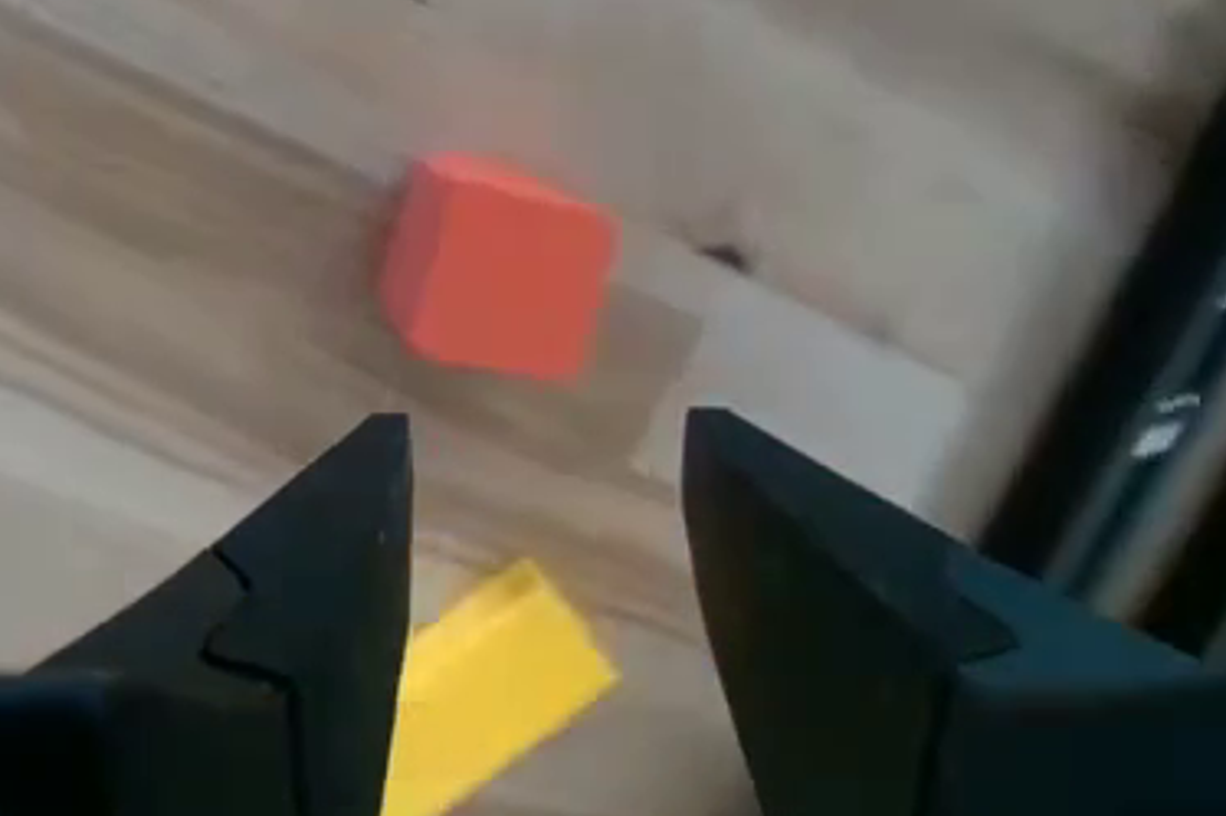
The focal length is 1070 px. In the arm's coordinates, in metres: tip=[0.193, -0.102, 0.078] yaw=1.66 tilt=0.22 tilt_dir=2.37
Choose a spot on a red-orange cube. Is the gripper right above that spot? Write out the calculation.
Red-orange cube: pixel (503, 270)
Going straight down, the gripper lands at: (459, 302)
Error right in the image ≈ 0.008 m
Error up in the image ≈ 0.005 m
Image right, in the arm's axes = (cos(yaw), sin(yaw)) = (cos(1.66), sin(1.66)) = (-0.089, 0.996)
Image up, in the arm's axes = (-sin(yaw), cos(yaw)) = (-0.996, -0.089)
Move = error right * image right + error up * image up = 0.008 * (-0.089, 0.996) + 0.005 * (-0.996, -0.089) = (-0.006, 0.008) m
Target = tip + move = (0.193, -0.102) + (-0.006, 0.008) = (0.187, -0.094) m
Length of the move = sqrt((-0.006)^2 + 0.008^2) = 0.010 m
Lined up (within 0.02 m)? 0.010 < 0.02, so yes
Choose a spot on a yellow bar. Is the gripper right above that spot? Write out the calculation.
Yellow bar: pixel (473, 666)
Going straight down, the gripper lands at: (459, 302)
Error right in the image ≈ 0.006 m
Error up in the image ≈ -0.077 m
Image right, in the arm's axes = (cos(yaw), sin(yaw)) = (cos(1.66), sin(1.66)) = (-0.089, 0.996)
Image up, in the arm's axes = (-sin(yaw), cos(yaw)) = (-0.996, -0.089)
Move = error right * image right + error up * image up = 0.006 * (-0.089, 0.996) + (-0.077) * (-0.996, -0.089) = (0.076, 0.013) m
Target = tip + move = (0.193, -0.102) + (0.076, 0.013) = (0.269, -0.089) m
Length of the move = sqrt(0.076^2 + 0.013^2) = 0.077 m
Lined up (within 0.02 m)? 0.077 >= 0.02, so no
